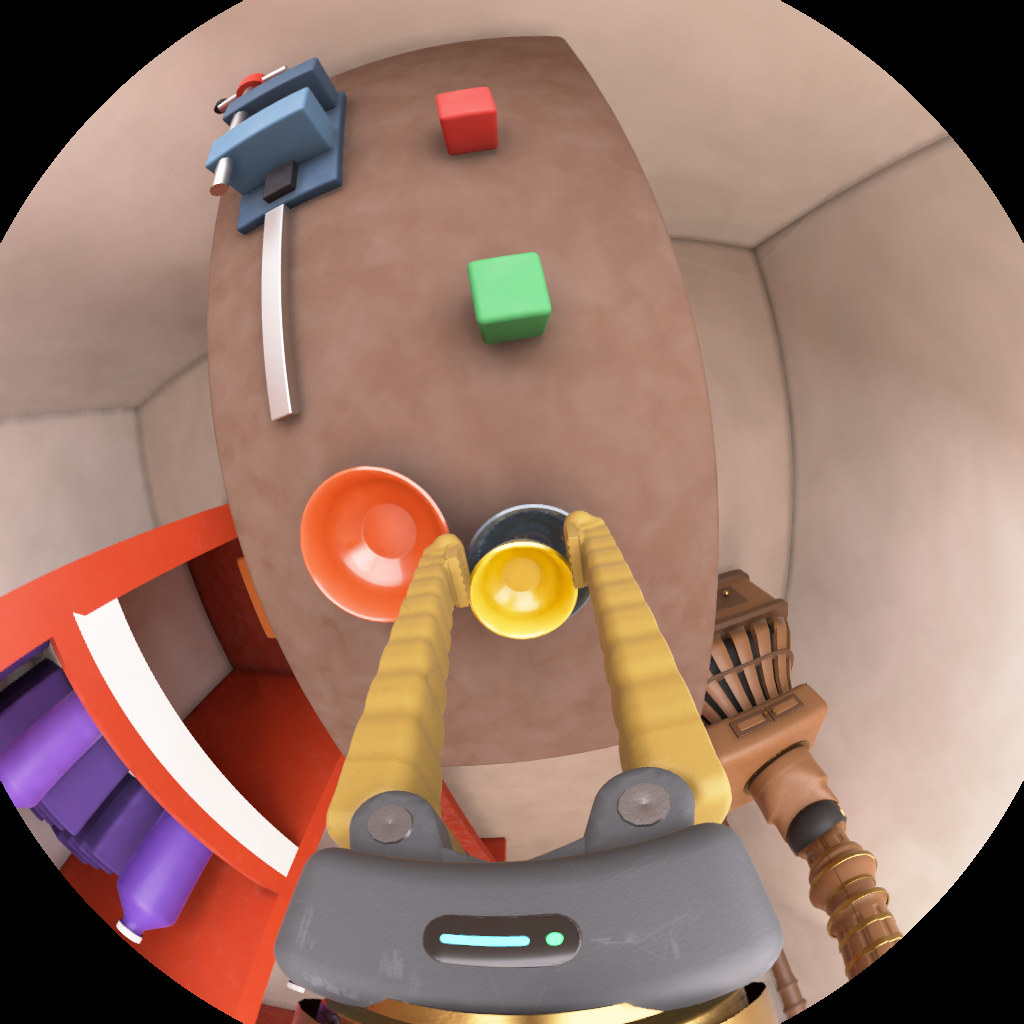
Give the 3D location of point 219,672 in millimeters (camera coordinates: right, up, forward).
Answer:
(-1031, -566, 828)

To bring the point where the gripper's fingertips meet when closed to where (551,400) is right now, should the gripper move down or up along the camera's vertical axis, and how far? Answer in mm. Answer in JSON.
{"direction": "up", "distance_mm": 117}

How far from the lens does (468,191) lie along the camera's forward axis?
0.725 ft

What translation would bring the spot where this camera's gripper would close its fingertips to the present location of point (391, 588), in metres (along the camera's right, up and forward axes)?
(-0.105, -0.037, 0.047)

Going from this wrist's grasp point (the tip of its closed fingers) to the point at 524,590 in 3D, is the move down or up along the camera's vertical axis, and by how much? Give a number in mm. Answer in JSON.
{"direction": "down", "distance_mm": 33}

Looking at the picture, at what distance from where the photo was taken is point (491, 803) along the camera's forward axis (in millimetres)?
1485

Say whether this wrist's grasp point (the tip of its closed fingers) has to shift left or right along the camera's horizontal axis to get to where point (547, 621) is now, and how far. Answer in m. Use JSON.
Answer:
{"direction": "right", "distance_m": 0.023}

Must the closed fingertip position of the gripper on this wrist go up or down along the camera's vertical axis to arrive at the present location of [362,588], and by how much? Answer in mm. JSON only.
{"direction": "down", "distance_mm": 36}

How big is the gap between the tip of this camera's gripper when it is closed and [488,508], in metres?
0.067

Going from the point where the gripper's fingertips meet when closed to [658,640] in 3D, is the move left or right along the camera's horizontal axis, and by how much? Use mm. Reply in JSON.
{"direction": "right", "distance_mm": 40}

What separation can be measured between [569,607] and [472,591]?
6.9 cm

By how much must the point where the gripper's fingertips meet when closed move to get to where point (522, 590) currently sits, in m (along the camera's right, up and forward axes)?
(0.005, -0.033, 0.036)

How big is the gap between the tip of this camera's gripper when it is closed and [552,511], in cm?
3.9

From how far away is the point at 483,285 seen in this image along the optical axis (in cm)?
19.3

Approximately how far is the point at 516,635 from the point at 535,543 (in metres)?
0.072

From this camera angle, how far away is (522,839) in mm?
1615

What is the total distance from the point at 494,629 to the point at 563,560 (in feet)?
0.234

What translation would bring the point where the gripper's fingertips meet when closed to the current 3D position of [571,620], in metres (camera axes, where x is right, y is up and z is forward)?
(0.053, -0.073, 0.079)

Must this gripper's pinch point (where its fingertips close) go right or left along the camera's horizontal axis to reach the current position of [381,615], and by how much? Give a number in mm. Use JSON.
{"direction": "left", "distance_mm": 105}

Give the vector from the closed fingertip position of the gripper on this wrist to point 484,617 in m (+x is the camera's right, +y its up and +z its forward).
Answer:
(-0.022, -0.047, 0.009)
